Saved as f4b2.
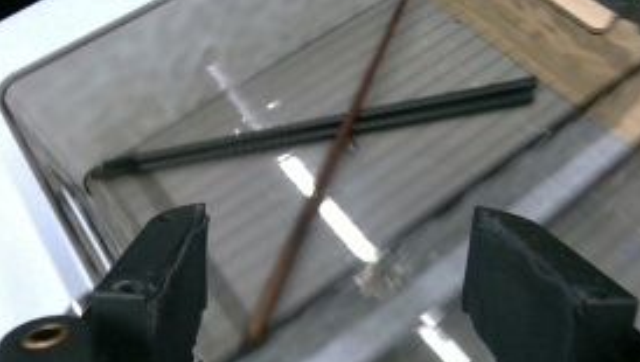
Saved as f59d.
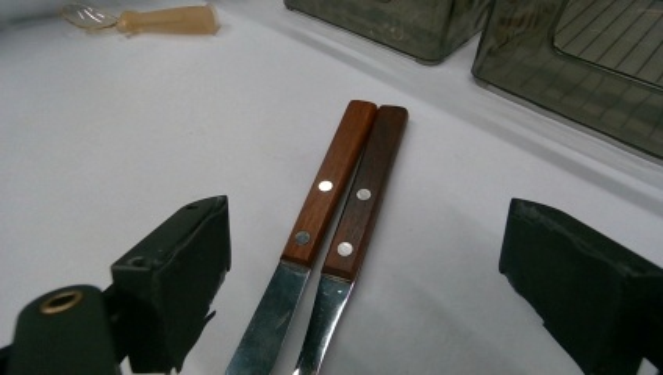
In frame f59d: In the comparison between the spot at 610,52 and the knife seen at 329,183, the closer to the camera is the knife seen at 329,183.
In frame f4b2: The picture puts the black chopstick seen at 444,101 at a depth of 27.8 cm.
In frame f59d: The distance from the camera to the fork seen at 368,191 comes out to 14.4 cm.
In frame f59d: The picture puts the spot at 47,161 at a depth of 18.7 cm.
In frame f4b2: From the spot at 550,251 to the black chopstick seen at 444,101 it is 20.4 cm.
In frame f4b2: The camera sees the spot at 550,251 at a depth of 8.4 cm.
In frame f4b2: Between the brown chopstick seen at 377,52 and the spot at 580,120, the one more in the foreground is the spot at 580,120.
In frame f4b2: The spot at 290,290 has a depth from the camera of 23.4 cm.
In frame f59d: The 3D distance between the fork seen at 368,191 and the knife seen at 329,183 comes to 1.8 cm.
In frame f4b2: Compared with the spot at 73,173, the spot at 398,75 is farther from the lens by 4.0 cm.
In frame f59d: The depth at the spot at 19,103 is 22.5 cm.
